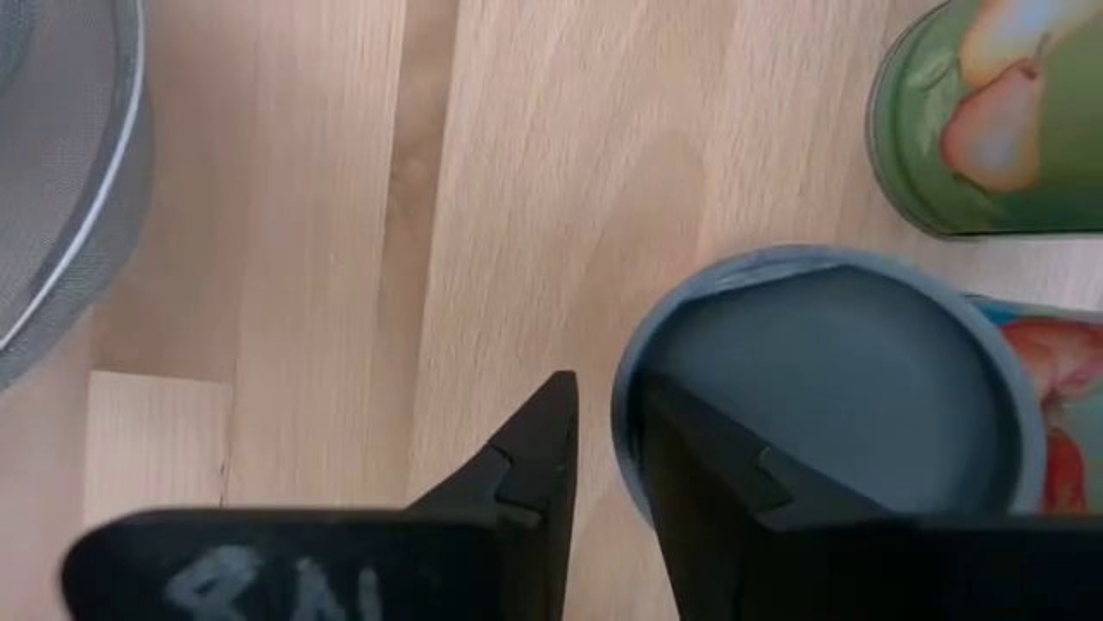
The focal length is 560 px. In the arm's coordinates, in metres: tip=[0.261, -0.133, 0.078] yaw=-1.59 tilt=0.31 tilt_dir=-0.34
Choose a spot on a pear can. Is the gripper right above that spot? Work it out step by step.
Pear can: at (984, 104)
Going straight down, the gripper lands at: (576, 368)
Offset right in the picture ≈ 0.082 m
Offset up in the picture ≈ 0.061 m
Picture right, in the arm's axes = (cos(yaw), sin(yaw)) = (cos(-1.59), sin(-1.59)) = (-0.019, -1.000)
Picture up, in the arm's axes = (-sin(yaw), cos(yaw)) = (1.000, -0.019)
Move = offset right × picture right + offset up × picture up = 0.082 × (-0.019, -1.000) + 0.061 × (1.000, -0.019) = (0.059, -0.083) m
Target = tip + move = (0.261, -0.133) + (0.059, -0.083) = (0.320, -0.216) m
Distance to move = √(0.059² + (-0.083)²) = 0.102 m
Lined up (within 0.02 m)? 0.102 ≥ 0.02, so no
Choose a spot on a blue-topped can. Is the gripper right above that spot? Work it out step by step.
Blue-topped can: at (1072, 383)
Going straight down, the gripper lands at: (576, 368)
Offset right in the picture ≈ 0.077 m
Offset up in the picture ≈ 0.006 m (measured parallel to the ground, though from here the point appears below the landing spot)
Picture right, in the arm's axes = (cos(yaw), sin(yaw)) = (cos(-1.59), sin(-1.59)) = (-0.019, -1.000)
Picture up, in the arm's axes = (-sin(yaw), cos(yaw)) = (1.000, -0.019)
Move = offset right × picture right + offset up × picture up = 0.077 × (-0.019, -1.000) + 0.006 × (1.000, -0.019) = (0.005, -0.077) m
Target = tip + move = (0.261, -0.133) + (0.005, -0.077) = (0.266, -0.210) m
Distance to move = √(0.005² + (-0.077)²) = 0.077 m
Lined up (within 0.02 m)? 0.077 ≥ 0.02, so no
